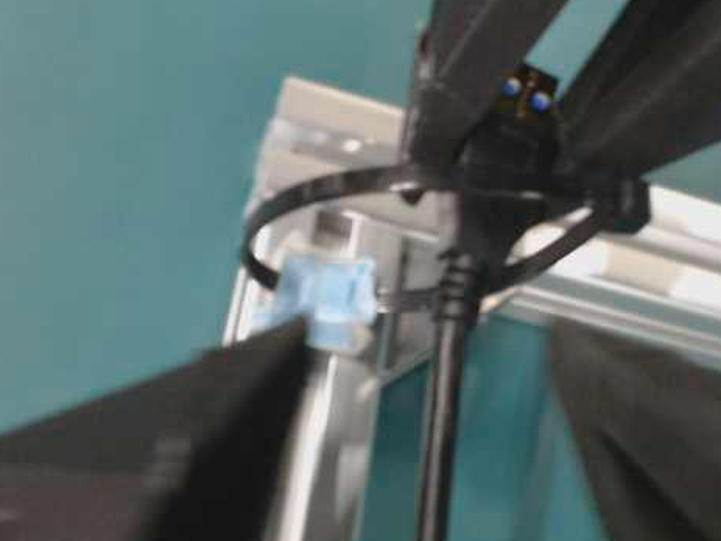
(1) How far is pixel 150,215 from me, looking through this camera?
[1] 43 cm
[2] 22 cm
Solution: [2] 22 cm
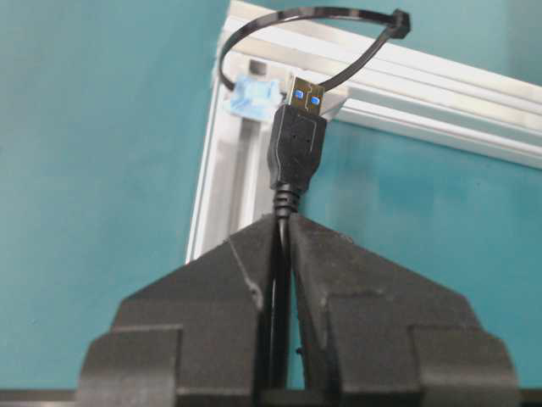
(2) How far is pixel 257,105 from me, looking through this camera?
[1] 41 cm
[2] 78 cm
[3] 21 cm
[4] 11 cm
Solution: [3] 21 cm
